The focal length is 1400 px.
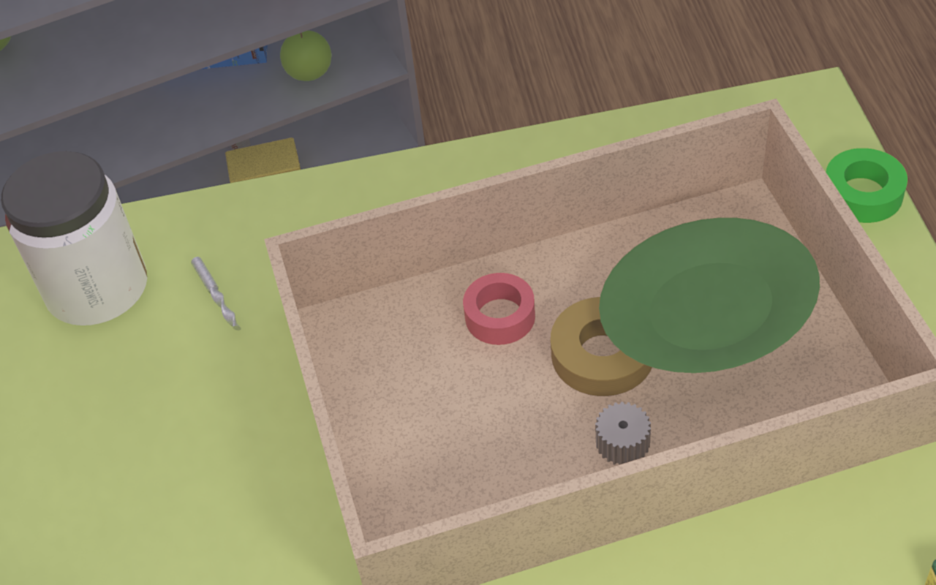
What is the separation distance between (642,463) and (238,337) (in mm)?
330

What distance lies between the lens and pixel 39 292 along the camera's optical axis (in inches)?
39.80

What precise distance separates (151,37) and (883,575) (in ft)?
4.408

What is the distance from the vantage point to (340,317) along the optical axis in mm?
1005

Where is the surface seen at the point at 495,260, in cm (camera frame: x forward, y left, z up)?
(102.8, -2.0, 2.3)

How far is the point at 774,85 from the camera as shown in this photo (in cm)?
112.6

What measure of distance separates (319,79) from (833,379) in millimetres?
1239

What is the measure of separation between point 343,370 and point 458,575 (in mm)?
190

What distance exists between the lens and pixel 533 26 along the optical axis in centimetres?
230.6

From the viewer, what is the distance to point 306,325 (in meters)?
1.003

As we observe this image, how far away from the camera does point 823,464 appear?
2.898ft

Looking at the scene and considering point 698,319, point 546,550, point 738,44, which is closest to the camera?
point 546,550

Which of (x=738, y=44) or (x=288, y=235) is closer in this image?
(x=288, y=235)

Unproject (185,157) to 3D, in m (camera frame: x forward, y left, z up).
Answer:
(1.950, 0.394, 0.188)

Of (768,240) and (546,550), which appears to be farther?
(768,240)

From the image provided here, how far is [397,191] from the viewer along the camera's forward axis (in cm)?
108.4

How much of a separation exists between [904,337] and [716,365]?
0.397ft

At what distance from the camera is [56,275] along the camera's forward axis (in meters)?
0.972

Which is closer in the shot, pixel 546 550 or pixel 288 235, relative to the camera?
pixel 546 550

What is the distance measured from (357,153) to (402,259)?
1152 mm

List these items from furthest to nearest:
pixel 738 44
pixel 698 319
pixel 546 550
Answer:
pixel 738 44 > pixel 698 319 > pixel 546 550

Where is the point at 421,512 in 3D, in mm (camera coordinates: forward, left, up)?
(899, 30, -141)

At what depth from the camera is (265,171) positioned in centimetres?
207.3
